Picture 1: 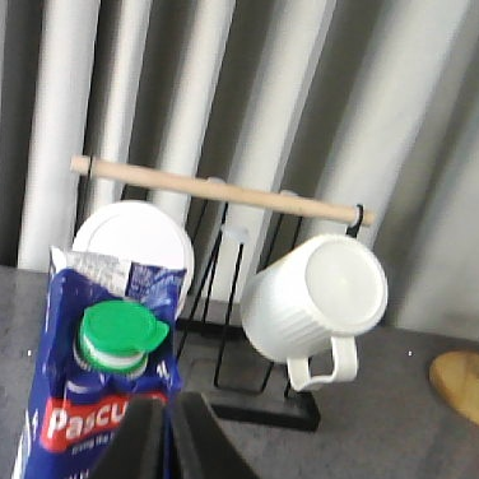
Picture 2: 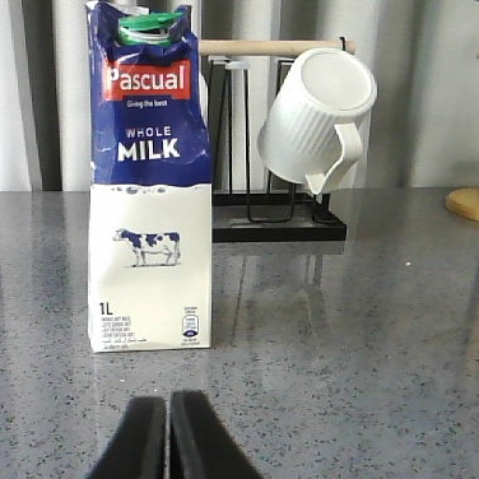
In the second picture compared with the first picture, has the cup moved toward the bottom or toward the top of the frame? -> toward the top
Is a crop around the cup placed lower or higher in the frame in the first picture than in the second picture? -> lower
